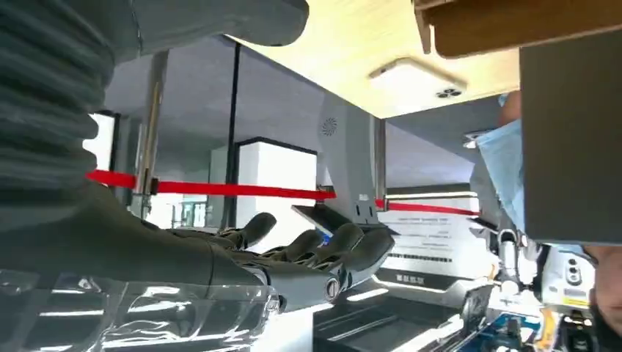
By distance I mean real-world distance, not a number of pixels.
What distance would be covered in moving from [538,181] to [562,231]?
0.135ft

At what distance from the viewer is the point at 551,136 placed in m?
0.25

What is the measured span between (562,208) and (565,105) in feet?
0.28

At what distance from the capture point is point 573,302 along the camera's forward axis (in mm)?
1592

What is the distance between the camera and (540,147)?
24.9 cm

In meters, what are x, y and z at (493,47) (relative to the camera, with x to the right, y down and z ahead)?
(0.106, -0.077, 0.183)

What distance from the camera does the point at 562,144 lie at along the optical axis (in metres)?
0.24

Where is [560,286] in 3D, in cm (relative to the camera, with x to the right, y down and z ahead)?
(129.7, 56.5, 164.1)

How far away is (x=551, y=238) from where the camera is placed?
8.82 inches

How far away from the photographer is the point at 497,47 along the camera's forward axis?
0.18 m

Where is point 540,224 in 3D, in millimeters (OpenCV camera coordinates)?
(167, 33, 230)

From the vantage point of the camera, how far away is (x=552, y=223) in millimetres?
225

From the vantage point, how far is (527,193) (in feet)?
0.80

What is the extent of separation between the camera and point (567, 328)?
159.7 centimetres
